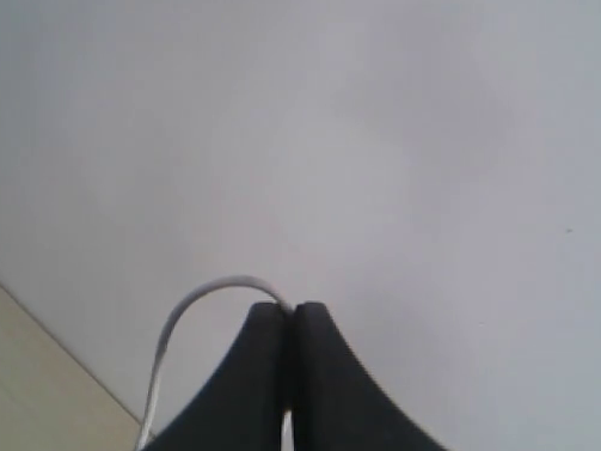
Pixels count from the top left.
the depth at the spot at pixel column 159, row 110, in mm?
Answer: about 646 millimeters
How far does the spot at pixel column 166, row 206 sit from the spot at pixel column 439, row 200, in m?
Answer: about 0.32 meters
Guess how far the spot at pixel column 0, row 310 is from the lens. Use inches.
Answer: about 34 inches
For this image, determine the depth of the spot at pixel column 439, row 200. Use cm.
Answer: about 52 centimeters
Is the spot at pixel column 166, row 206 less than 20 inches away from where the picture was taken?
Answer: no
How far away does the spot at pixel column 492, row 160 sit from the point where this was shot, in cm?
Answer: about 49 centimeters
